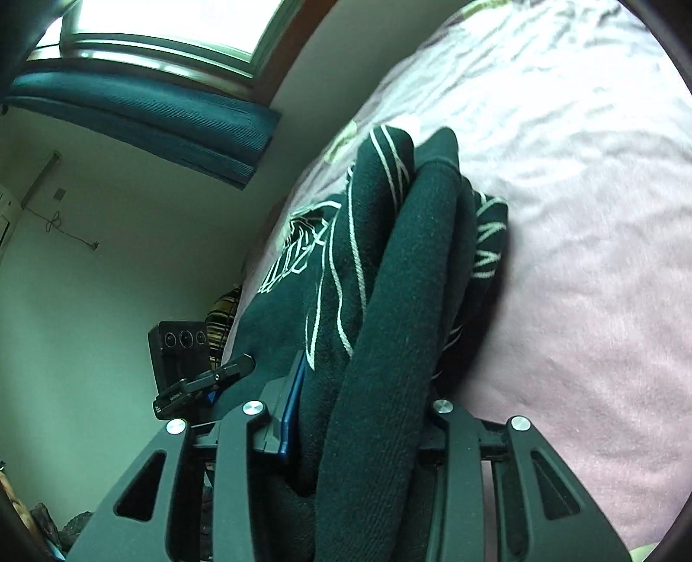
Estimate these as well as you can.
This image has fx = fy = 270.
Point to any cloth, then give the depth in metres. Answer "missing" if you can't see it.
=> (393, 310), 0.073 metres
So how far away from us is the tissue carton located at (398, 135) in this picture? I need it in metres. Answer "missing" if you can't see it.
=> missing
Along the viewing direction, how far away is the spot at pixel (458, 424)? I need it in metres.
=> Close to 0.070 metres.
